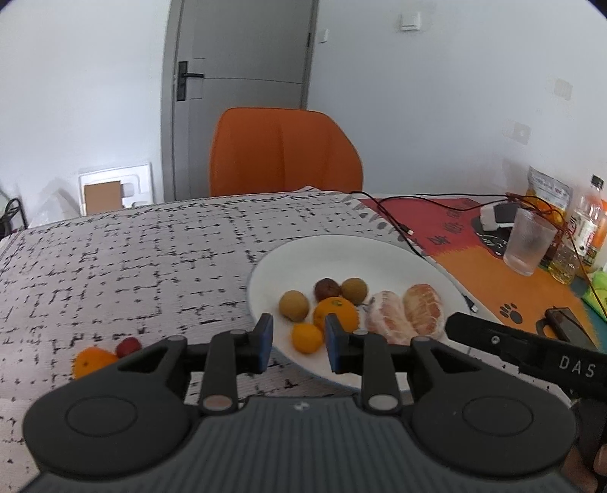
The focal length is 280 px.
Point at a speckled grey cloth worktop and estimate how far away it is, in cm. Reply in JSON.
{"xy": [125, 266], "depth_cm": 28.1}
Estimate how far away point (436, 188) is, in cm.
90.1
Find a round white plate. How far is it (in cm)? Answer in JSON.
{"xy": [353, 254], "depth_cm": 31.4}
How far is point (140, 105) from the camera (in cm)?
120.1
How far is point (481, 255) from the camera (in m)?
0.429
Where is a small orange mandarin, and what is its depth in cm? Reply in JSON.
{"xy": [306, 338], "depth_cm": 20.7}
